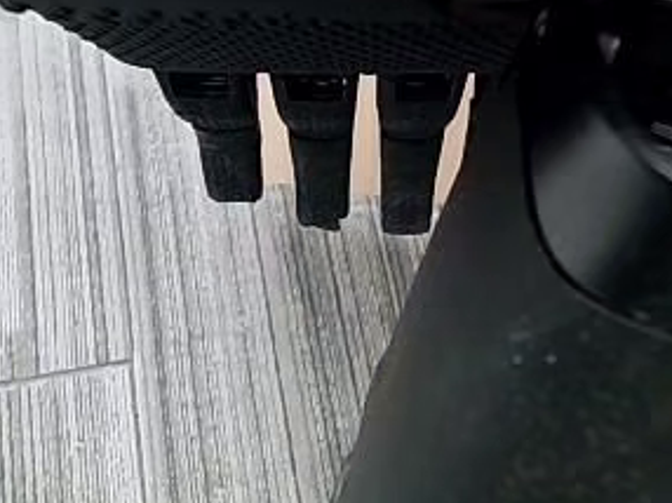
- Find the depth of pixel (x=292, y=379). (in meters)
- 0.599 m
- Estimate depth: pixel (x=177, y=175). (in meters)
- 0.653 m
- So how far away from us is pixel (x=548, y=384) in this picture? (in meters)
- 0.062 m
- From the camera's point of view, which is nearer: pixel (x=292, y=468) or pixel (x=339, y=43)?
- Pixel (x=339, y=43)
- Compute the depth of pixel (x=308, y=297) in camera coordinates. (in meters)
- 0.620 m
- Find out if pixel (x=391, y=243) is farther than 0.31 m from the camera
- Yes
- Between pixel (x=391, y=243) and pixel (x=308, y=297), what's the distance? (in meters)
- 0.088 m
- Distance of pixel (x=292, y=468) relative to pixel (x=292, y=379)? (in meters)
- 0.069 m
